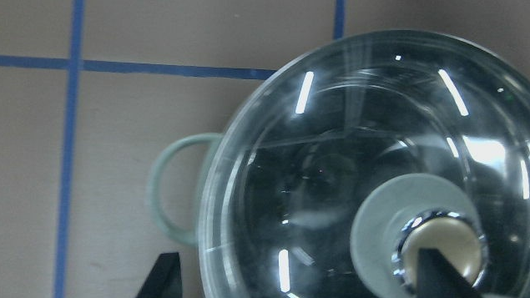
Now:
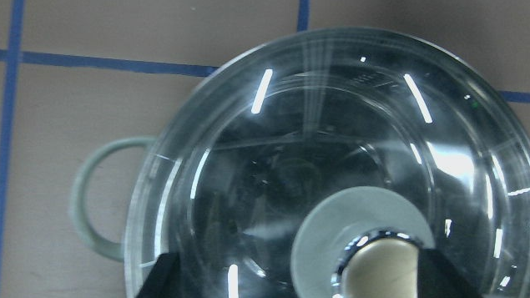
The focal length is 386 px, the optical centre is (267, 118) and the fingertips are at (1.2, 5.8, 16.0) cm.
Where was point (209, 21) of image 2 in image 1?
[251, 27]
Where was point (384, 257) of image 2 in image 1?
[437, 234]
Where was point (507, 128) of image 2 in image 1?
out of view
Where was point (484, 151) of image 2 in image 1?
[521, 141]
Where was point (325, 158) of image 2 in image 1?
[364, 152]
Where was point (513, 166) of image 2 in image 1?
out of view
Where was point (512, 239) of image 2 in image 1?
out of view
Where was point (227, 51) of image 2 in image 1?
[268, 54]
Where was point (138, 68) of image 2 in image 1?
[187, 72]
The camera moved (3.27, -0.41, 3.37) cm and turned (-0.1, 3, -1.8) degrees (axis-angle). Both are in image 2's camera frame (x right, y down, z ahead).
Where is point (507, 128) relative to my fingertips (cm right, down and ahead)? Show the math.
In image 1: out of view, so can't triangulate
Depth by eye ≈ 25.0 cm
Right of the camera = (x - centre x) × depth / focal length = (507 - 267) × 25.0 / 386 = 15.5 cm
Down from the camera = (y - centre y) × depth / focal length = (128 - 118) × 25.0 / 386 = 0.6 cm
Offset = (right, down, depth) - fingertips = (15.5, 0.6, 25.0) - (1.2, 5.8, 16.0) = (14.3, -5.2, 9.0) cm
If I closed now, would that point be between the fingertips? no
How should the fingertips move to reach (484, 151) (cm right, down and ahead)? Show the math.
In image 1: (521, 141)
Lens distortion: small
With the camera's turn undone = (521, 141) rotated by (0.1, -3, 1.8) degrees = (492, 147)
Shift in x = 492 - 484 = 8 px, too small to triangulate
Depth by eye ≈ 25.7 cm
Right of the camera = (x - centre x) × depth / focal length = (484 - 267) × 25.7 / 386 = 14.4 cm
Down from the camera = (y - centre y) × depth / focal length = (151 - 118) × 25.7 / 386 = 2.2 cm
Offset = (right, down, depth) - fingertips = (14.4, 2.2, 25.7) - (1.2, 5.8, 16.0) = (13.2, -3.6, 9.7) cm
If I closed now, would that point be between the fingertips? no
